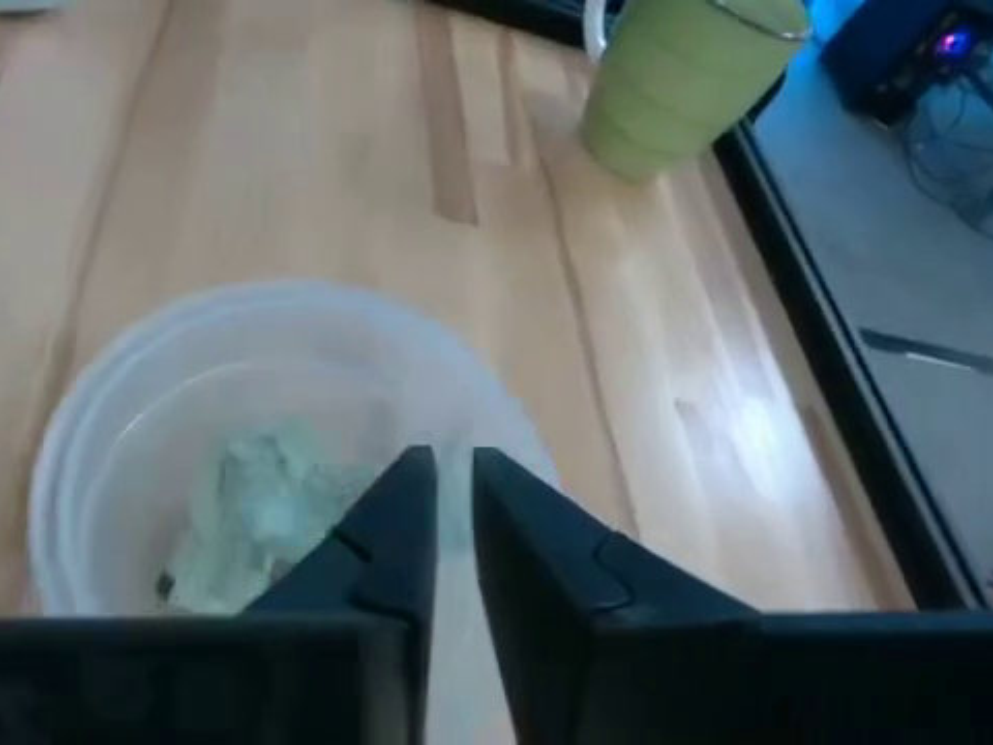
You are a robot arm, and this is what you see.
The approach depth from the fingertips to the cup located at [694, 58] is about 26 cm.
With respect to the fingers, the cup located at [694, 58] is located on the right.
The up/down move of the end effector in its own frame that lines it up with the cup located at [694, 58] is 8 cm up.
